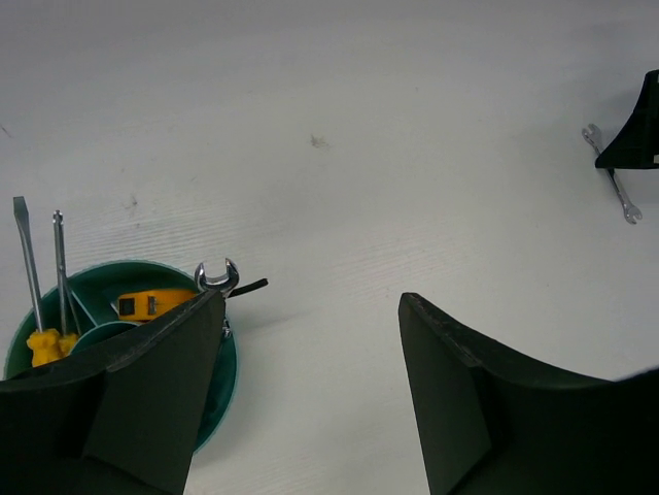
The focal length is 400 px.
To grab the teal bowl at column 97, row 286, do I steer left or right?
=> It's left for the teal bowl at column 97, row 286.
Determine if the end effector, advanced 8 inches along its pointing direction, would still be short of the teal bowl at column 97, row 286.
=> No
